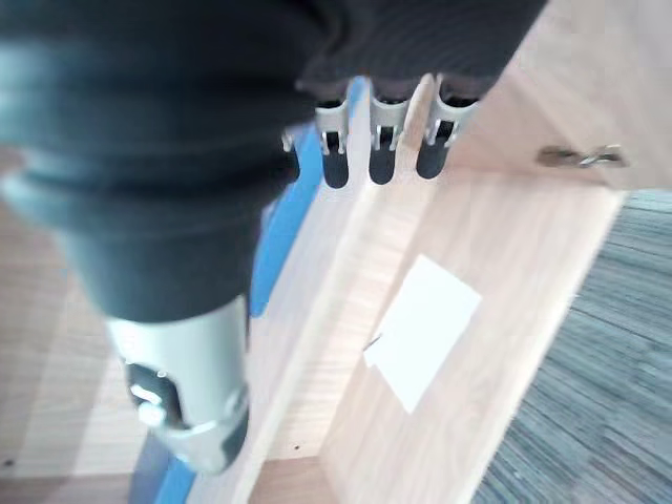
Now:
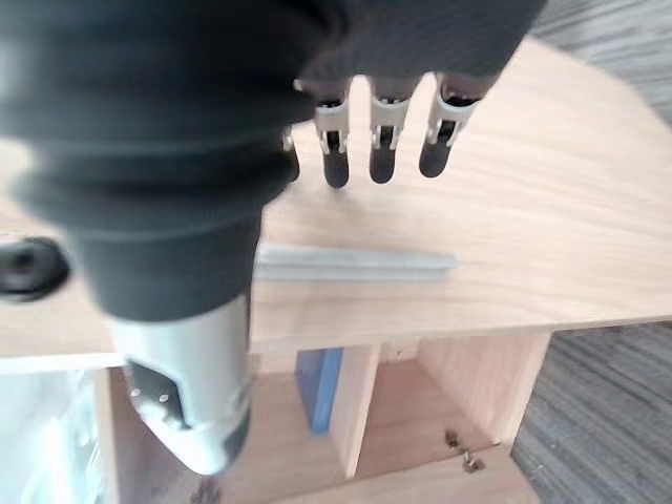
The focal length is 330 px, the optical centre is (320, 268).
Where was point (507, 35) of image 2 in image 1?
on the gripper
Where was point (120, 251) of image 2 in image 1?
on the gripper
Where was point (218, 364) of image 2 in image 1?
on the gripper
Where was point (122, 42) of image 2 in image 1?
on the gripper
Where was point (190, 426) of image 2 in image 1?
on the gripper
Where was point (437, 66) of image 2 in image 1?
on the gripper
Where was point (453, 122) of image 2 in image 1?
on the gripper
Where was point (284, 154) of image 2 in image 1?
on the gripper
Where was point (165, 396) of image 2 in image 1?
on the gripper
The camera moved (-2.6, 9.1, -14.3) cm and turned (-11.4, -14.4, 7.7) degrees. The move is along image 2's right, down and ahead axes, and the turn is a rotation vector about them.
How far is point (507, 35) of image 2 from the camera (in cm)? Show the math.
Match in image 1: it moves with the camera, so can't triangulate
Depth ≈ 6.9 cm
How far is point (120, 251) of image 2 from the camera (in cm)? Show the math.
Match in image 1: it moves with the camera, so can't triangulate
Depth ≈ 5.6 cm
